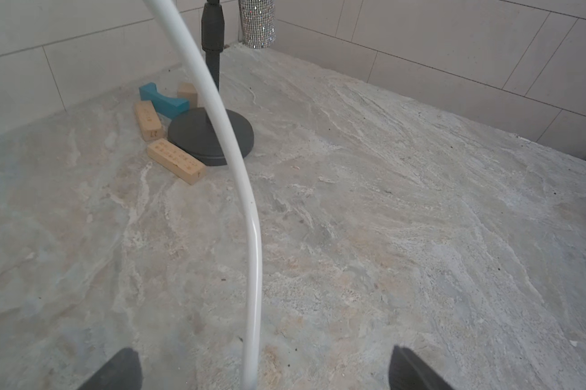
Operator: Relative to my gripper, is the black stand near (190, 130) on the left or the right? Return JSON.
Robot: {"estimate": "left"}
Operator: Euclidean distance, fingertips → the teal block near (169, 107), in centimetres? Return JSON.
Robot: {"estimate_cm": 38.3}
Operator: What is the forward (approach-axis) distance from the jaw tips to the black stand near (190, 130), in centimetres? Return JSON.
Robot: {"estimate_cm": 31.6}
